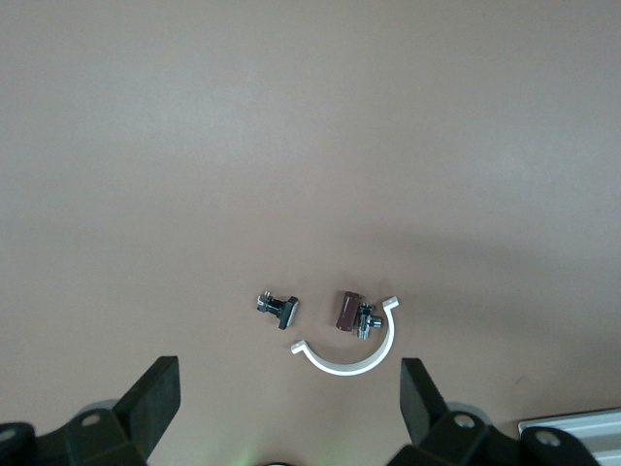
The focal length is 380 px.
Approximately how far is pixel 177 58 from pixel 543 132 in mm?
586

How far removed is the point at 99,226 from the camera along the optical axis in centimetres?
63.5

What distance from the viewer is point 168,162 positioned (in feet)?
2.010

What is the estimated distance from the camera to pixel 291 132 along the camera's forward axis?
598 mm

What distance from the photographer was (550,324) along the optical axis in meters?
0.637

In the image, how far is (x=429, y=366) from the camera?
2.157 feet

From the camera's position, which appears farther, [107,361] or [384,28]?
[107,361]

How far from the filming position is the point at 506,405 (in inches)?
26.21

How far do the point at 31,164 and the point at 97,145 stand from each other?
0.393 ft

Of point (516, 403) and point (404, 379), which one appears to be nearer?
point (404, 379)

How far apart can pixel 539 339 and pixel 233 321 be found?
529 millimetres

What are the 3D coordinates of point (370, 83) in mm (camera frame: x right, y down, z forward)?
(88, -239, 580)

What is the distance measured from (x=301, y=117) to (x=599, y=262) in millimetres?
543

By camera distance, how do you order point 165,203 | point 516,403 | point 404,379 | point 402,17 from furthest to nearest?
point 516,403 → point 165,203 → point 402,17 → point 404,379

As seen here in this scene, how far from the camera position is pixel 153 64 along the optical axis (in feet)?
1.925

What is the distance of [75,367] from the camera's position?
682 millimetres

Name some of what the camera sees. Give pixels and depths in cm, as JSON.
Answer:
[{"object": "white curved clip", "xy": [346, 370], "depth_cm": 64.9}]

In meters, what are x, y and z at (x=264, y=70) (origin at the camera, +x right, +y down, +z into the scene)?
(-0.076, -0.259, 0.583)
